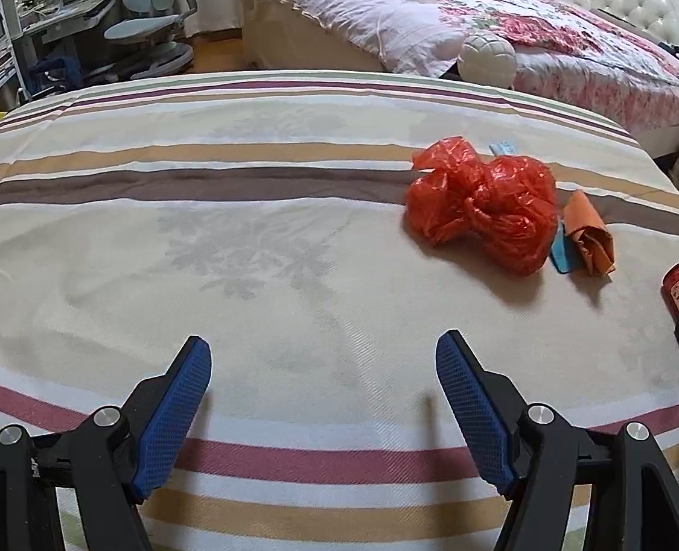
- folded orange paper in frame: Yes.
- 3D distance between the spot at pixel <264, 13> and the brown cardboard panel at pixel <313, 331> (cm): Not in view.
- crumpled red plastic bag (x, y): <486, 206>
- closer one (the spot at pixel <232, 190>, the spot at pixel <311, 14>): spot at pixel <232, 190>
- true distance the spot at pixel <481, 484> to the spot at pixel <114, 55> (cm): 280.1
